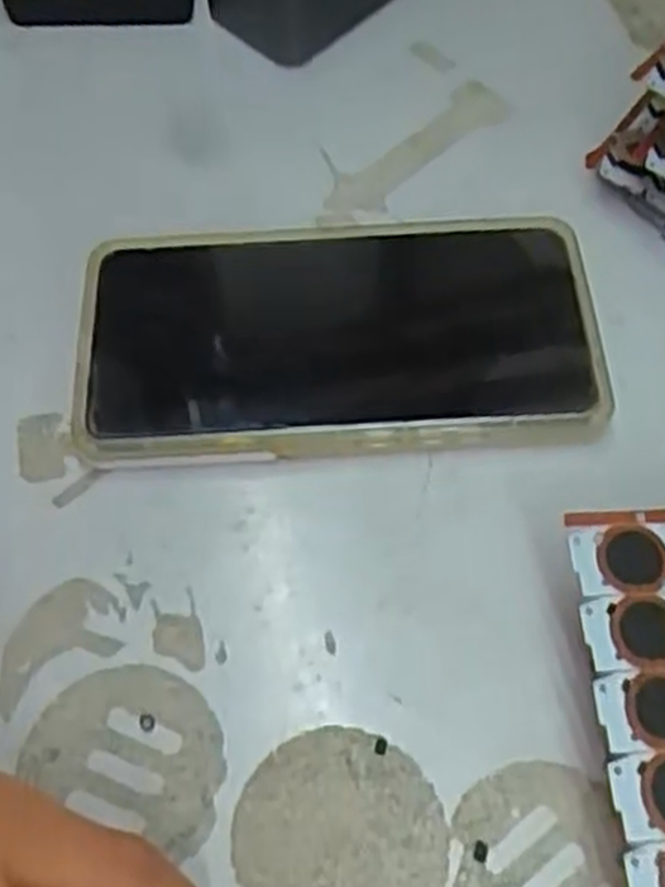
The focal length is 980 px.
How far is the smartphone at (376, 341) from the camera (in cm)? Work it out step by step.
Opposite edges: (74, 359), (600, 331)
Physical size parallel to the image plane ~ 17.3 cm
Size in pixels = sqrt((600 - 74)**2 + (359 - 331)**2) = 527 px
Depth = focal length * physical size / size in pixels = 980 * 17.3 / 527 = 32.2 cm
